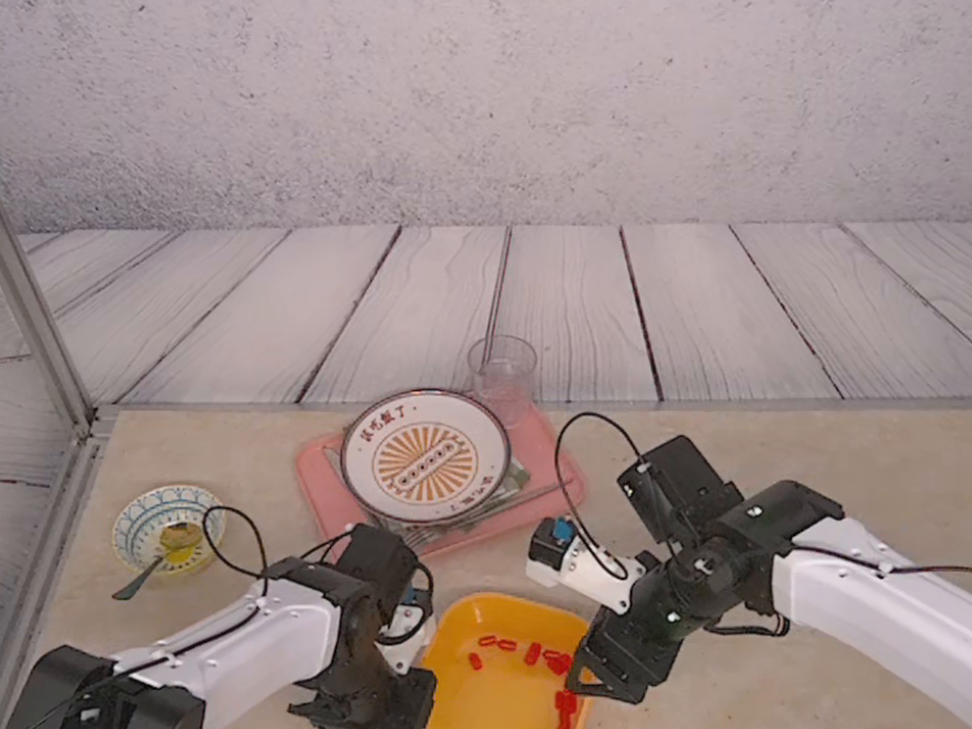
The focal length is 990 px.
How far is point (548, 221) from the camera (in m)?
1.08
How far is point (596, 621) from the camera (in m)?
0.77
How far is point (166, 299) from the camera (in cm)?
115.4
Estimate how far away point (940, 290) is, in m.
1.16
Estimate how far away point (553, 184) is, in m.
1.04
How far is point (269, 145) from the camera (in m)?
1.01
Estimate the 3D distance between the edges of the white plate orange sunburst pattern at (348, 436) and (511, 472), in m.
0.20
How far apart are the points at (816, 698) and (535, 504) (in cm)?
36.7
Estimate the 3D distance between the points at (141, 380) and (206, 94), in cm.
40.4
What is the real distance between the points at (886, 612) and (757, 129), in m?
0.62
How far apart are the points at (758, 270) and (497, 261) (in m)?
0.30
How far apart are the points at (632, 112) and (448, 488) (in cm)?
44.8
